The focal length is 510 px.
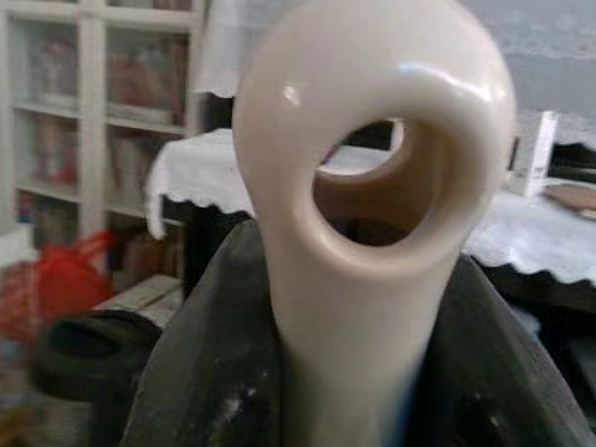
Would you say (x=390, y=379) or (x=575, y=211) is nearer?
(x=390, y=379)

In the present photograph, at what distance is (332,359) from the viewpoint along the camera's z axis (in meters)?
0.062

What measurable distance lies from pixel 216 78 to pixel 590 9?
749mm

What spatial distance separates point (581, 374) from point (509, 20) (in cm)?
64.6

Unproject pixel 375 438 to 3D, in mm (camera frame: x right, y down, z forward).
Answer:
(11, 29, 69)

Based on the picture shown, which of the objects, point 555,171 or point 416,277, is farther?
point 555,171

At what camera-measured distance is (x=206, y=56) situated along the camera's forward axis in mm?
1098

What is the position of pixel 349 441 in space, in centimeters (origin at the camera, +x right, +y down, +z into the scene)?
(0.7, 2.9, 6.8)

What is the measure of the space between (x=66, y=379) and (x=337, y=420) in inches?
34.99

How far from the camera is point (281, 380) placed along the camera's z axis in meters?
0.067

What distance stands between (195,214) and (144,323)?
0.767 feet

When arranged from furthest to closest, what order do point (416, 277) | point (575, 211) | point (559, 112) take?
point (559, 112)
point (575, 211)
point (416, 277)

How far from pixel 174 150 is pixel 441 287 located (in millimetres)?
925

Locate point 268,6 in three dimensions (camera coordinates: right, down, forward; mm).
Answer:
(-63, -467, 1063)

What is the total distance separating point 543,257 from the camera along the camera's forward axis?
0.768 metres

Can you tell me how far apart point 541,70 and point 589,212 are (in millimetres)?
340

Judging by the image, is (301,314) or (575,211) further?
(575,211)

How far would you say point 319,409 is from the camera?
6.6 centimetres

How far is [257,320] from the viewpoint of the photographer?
65mm

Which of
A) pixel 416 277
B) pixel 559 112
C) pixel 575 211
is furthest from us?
pixel 559 112

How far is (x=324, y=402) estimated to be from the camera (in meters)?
0.065

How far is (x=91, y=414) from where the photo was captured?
837 millimetres

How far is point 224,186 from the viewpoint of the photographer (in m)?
0.914
